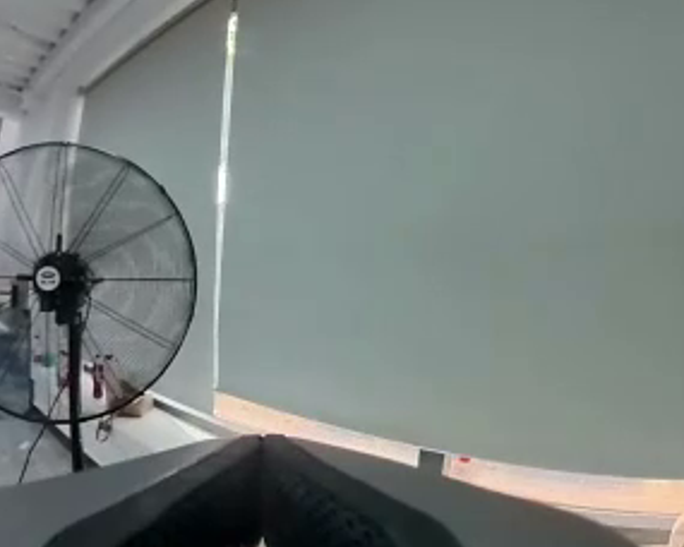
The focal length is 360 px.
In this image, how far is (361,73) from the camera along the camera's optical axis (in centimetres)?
109.8

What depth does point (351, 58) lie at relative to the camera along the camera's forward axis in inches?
44.03

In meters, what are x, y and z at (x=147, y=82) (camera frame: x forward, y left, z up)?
(1.728, 1.077, 1.107)

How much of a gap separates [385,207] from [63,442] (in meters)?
2.265

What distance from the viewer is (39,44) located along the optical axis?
1.908 m

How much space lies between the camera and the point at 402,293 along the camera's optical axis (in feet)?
3.345

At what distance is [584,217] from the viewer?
81.7 cm

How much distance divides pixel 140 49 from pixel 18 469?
101.78 inches

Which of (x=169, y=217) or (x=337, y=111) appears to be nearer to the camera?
(x=169, y=217)

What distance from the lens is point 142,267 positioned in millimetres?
867

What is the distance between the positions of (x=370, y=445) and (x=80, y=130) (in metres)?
2.825

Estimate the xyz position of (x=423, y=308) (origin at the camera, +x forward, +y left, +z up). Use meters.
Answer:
(0.990, -0.219, -0.093)

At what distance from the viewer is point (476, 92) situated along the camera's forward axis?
0.937 metres

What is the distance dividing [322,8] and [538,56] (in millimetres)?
786

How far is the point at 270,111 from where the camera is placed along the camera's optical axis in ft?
4.164

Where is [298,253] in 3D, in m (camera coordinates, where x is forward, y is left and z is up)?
(1.184, 0.139, 0.066)

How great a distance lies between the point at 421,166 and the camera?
1004 mm

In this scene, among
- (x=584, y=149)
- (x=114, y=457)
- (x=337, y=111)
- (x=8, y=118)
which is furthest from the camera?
(x=8, y=118)

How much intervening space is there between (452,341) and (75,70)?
301.3 centimetres

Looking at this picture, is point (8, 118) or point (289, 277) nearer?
point (289, 277)

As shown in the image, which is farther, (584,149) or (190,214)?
(190,214)

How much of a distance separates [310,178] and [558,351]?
86.1cm

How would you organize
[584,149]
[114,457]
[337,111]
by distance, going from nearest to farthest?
[584,149] < [337,111] < [114,457]
